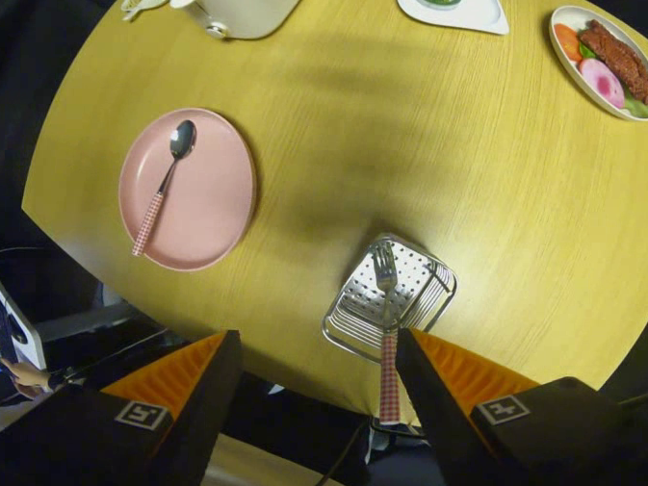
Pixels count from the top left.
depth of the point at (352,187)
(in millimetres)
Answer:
312
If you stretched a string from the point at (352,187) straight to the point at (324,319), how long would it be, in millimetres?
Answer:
162
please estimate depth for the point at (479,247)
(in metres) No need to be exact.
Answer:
0.29
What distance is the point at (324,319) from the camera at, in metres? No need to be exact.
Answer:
0.33
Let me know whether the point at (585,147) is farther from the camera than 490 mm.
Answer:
No.
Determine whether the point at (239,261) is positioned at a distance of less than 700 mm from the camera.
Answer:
Yes.
